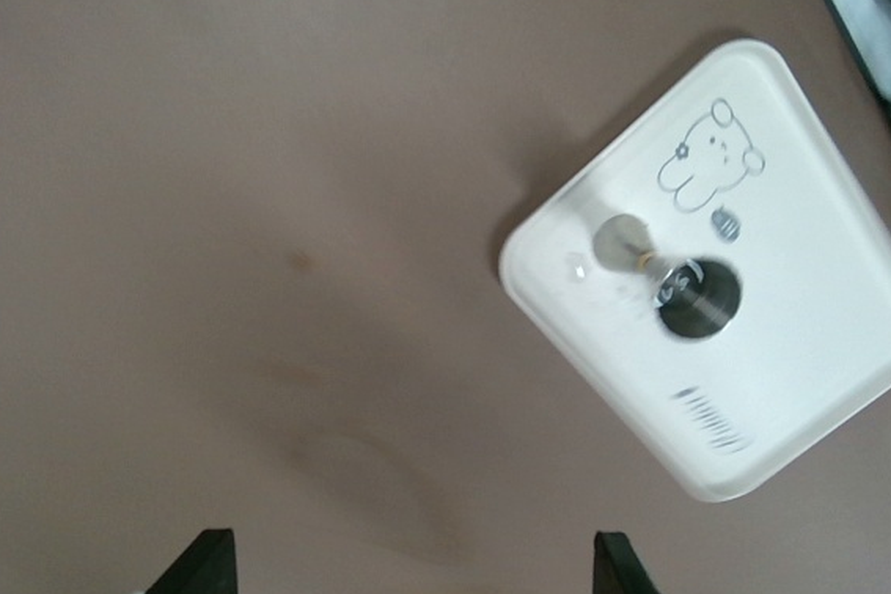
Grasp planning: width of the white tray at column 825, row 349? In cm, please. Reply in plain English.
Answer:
The true width of the white tray at column 825, row 349 is 23.1 cm.
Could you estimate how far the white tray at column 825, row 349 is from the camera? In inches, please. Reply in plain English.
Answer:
The depth of the white tray at column 825, row 349 is 18.7 in.
